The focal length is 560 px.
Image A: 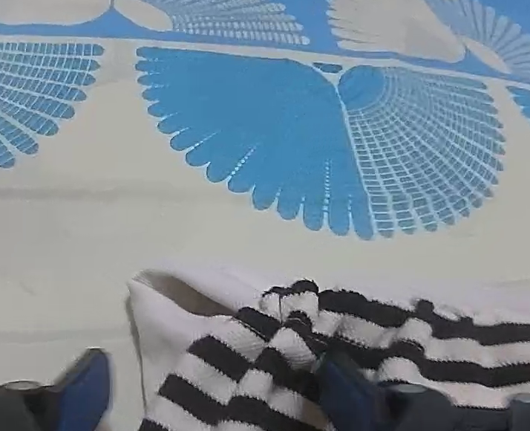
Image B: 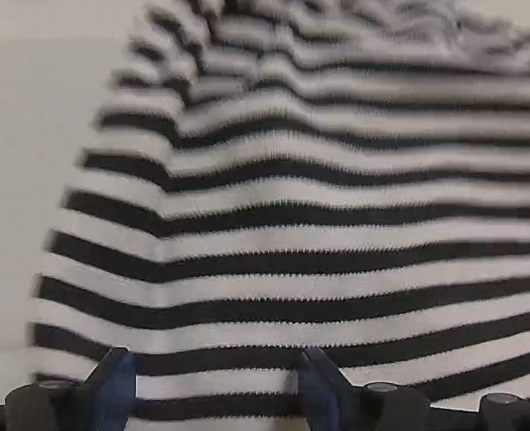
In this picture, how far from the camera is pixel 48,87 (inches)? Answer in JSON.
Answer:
{"answer_in": 8.8}
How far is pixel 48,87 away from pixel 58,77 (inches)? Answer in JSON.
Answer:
{"answer_in": 0.3}
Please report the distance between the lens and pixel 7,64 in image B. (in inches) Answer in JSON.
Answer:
{"answer_in": 8.7}
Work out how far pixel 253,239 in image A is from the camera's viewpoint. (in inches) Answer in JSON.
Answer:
{"answer_in": 10.7}
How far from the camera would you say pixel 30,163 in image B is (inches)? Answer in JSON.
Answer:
{"answer_in": 8.2}
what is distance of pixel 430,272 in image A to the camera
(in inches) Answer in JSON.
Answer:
{"answer_in": 11.0}
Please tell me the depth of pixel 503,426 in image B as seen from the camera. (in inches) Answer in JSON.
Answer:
{"answer_in": 3.3}
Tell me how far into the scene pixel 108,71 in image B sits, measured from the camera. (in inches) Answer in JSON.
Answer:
{"answer_in": 9.2}
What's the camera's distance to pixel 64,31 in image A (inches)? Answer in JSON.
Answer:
{"answer_in": 13.3}
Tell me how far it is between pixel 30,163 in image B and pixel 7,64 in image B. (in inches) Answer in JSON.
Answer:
{"answer_in": 2.1}
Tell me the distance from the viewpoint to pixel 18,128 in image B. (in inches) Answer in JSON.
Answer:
{"answer_in": 8.3}
